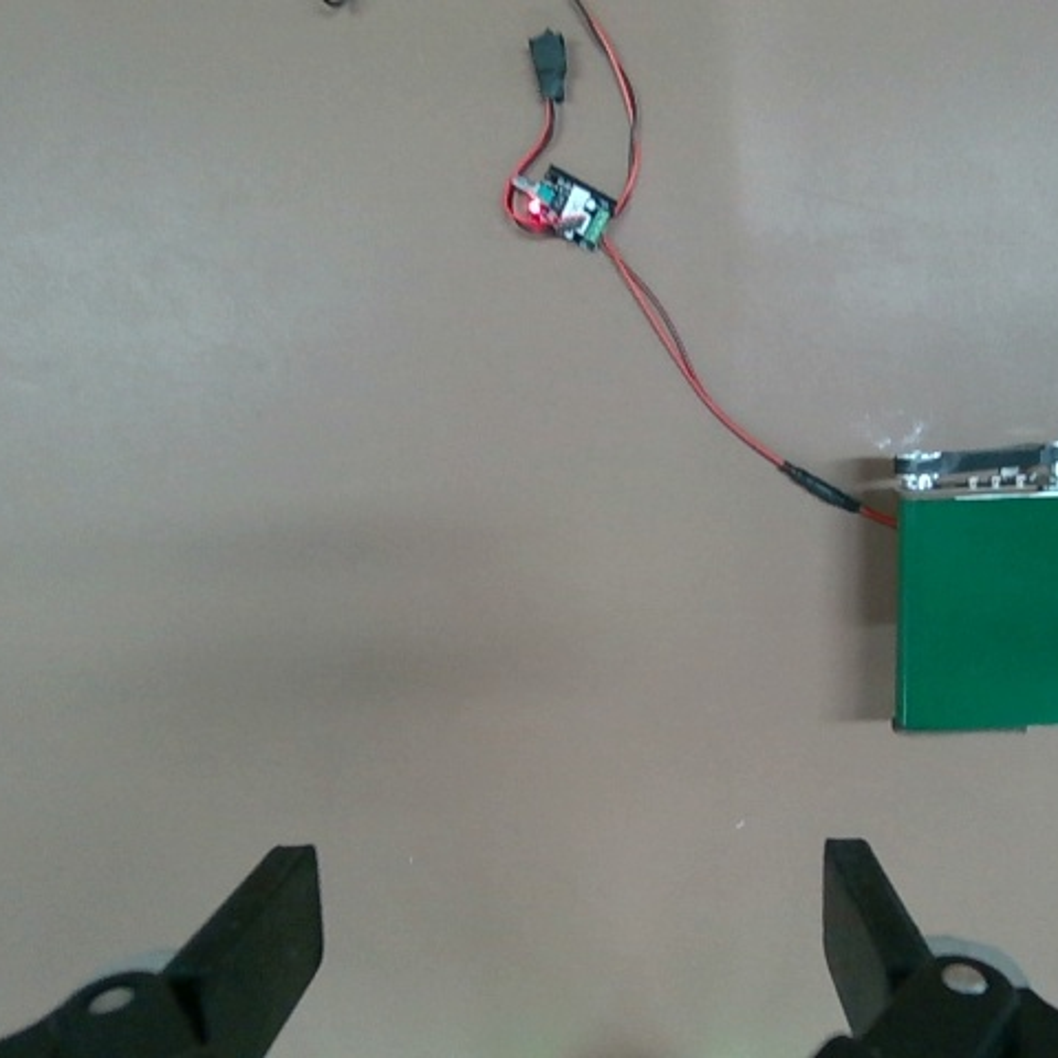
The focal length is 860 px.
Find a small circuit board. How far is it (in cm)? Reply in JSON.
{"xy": [576, 210], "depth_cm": 53.9}
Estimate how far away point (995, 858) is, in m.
0.63
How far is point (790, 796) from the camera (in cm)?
62.7
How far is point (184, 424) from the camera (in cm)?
58.1
